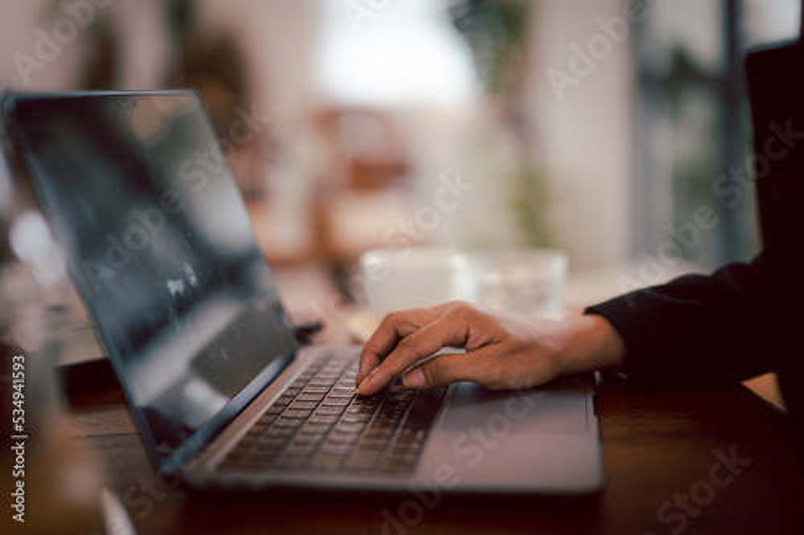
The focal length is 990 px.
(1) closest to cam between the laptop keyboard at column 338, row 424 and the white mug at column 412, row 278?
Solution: The laptop keyboard.
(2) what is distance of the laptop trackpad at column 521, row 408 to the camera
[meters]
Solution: 0.569 m.
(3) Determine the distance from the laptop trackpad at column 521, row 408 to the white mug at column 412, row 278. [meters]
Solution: 0.240 m.
